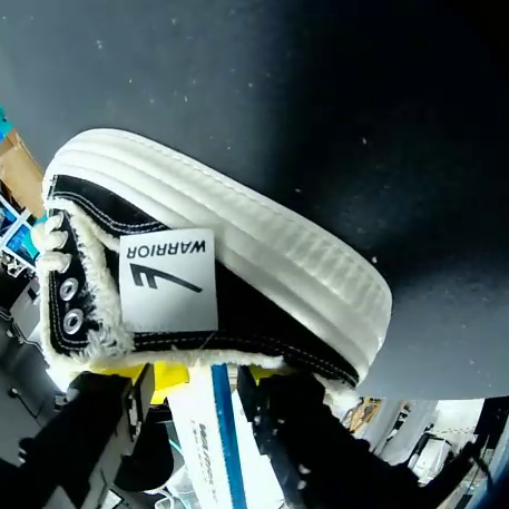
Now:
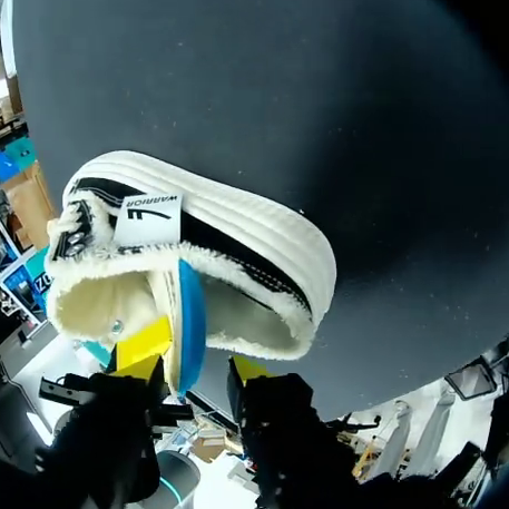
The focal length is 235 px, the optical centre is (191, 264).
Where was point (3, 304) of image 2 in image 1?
[9, 267]
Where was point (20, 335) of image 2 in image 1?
[30, 293]
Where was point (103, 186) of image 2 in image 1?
[90, 194]
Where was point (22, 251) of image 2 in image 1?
[20, 210]
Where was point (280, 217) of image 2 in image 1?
[337, 266]
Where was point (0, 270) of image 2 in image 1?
[1, 234]
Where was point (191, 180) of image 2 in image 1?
[211, 189]
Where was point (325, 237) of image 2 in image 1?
[381, 284]
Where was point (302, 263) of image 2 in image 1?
[355, 332]
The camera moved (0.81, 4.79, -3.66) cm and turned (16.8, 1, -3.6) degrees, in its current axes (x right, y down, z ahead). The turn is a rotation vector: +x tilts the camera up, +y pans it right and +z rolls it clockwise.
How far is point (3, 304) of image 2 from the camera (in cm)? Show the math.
Same point in image 1: (9, 267)
Lens distortion: too large to triangulate
Depth ≈ 247.0 cm
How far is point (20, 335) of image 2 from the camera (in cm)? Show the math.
Same point in image 1: (30, 293)
Lens distortion: too large to triangulate
Depth ≈ 292.4 cm
